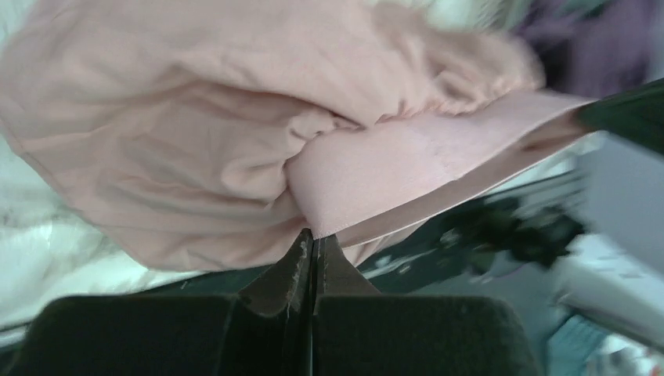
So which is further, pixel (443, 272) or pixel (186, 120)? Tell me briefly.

Probably pixel (443, 272).

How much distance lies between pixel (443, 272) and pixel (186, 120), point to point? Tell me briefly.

Close to 46.1 centimeters.

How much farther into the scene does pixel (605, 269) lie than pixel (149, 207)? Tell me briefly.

Roughly 16.0 centimeters.

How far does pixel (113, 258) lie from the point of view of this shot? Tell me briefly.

Roughly 32.8 centimeters.

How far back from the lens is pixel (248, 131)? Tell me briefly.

Somewhere near 24.2 centimeters.

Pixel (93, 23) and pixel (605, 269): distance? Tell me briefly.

Close to 59.6 centimeters.

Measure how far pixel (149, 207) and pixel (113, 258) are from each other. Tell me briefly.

Straight line: 10.6 centimeters.

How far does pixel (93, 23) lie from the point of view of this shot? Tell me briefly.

It's 24.4 centimeters away.

